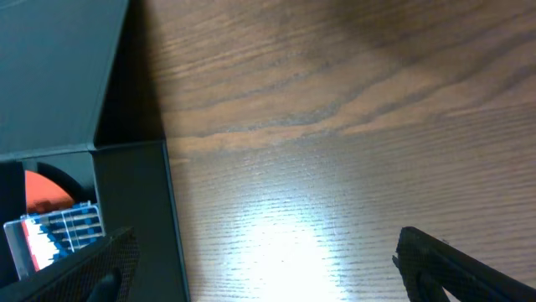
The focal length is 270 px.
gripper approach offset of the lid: 7.8 inches.
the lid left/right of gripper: Left.
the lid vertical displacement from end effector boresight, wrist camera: Up 2.6 inches.
